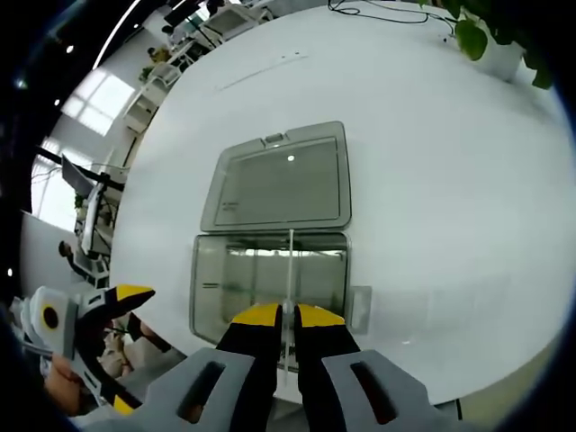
Input: Pixel column 418, row 332 — depth (centimeters)? No need to be exact. Digits only.
Output: 12
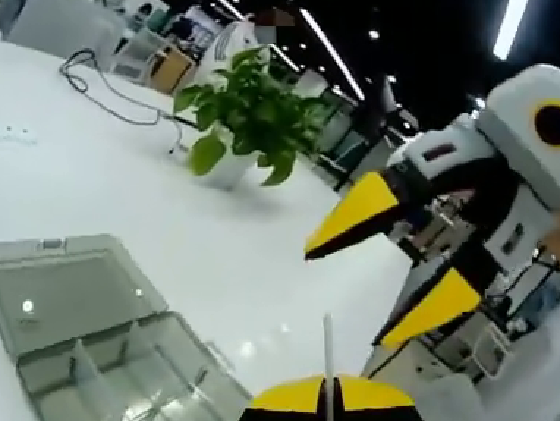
Input: Pixel column 161, row 106 — depth (centimeters)? No need to be exact. Digits only.
Output: 100
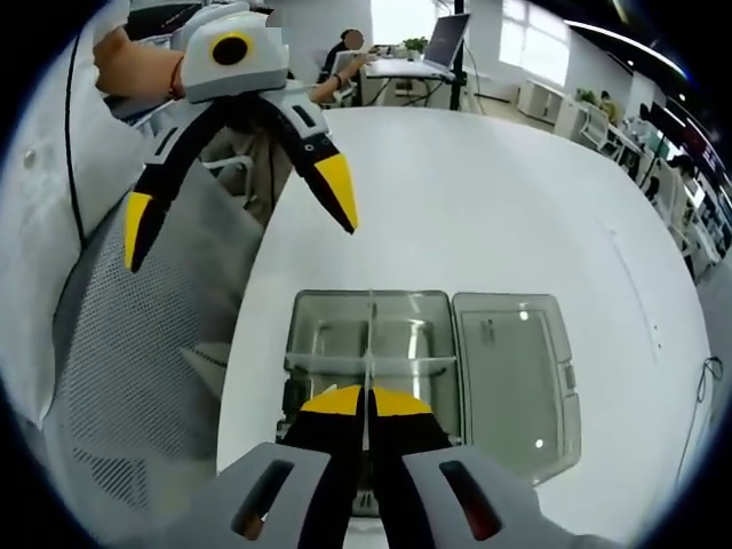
Input: The box at column 307, row 343 — depth (centimeters)? No need to be exact. Digits only.
Output: 19
